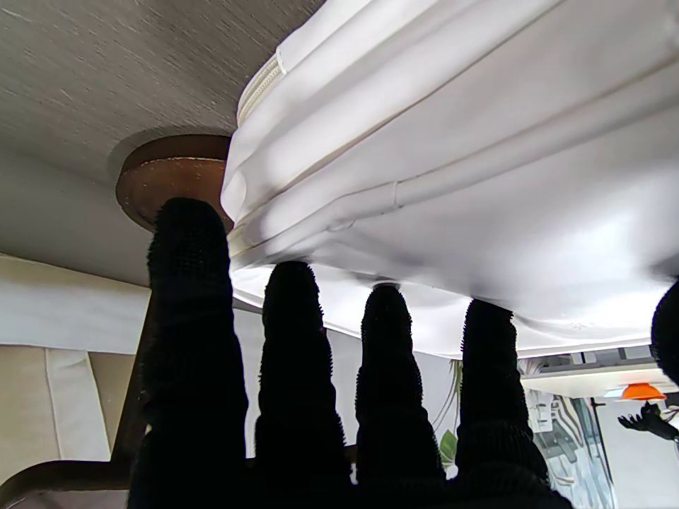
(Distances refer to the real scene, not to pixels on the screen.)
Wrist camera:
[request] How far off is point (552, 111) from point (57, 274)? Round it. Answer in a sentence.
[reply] It comes to 0.44 metres.
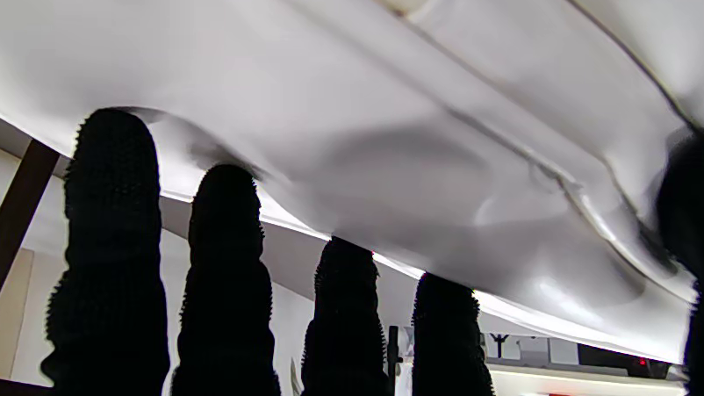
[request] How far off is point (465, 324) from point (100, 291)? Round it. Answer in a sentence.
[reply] It comes to 0.08 metres.
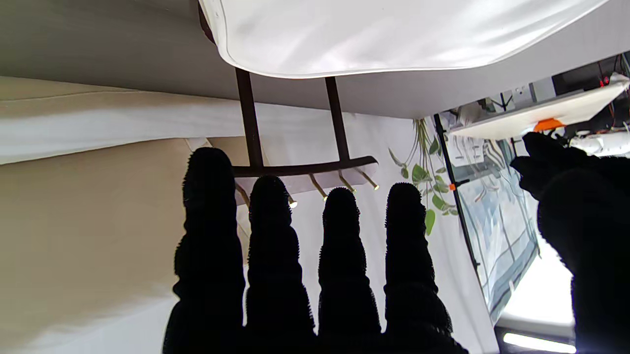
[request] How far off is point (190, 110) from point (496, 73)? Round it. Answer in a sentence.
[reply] It comes to 0.65 metres.
